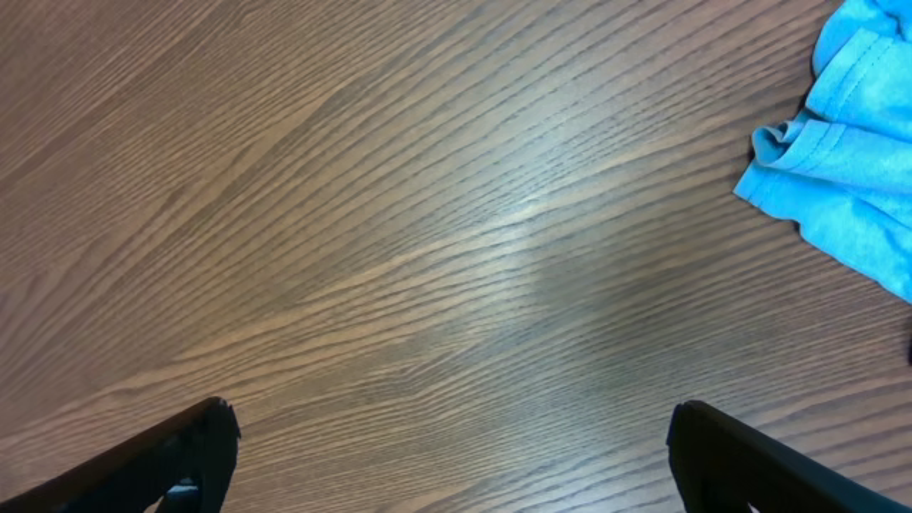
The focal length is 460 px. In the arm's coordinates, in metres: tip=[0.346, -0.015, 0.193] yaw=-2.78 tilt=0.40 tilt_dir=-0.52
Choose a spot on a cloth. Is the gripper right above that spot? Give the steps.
Cloth: pixel (828, 175)
Spot straight below the gripper: (537, 272)
Offset right in the picture ≈ 0.136 m
Offset up in the picture ≈ 0.058 m
Picture right, in the arm's axes = (cos(yaw), sin(yaw)) = (cos(-2.78), sin(-2.78)) = (-0.935, -0.354)
Picture up, in the arm's axes = (-sin(yaw), cos(yaw)) = (0.354, -0.935)
Move = offset right × picture right + offset up × picture up = 0.136 × (-0.935, -0.354) + 0.058 × (0.354, -0.935) = (-0.107, -0.102) m
Target = tip + move = (0.346, -0.015) + (-0.107, -0.102) = (0.239, -0.117) m
Length of the move = √((-0.107)² + (-0.102)²) = 0.148 m
Lined up (within 0.02 m)? 0.148 ≥ 0.02, so no
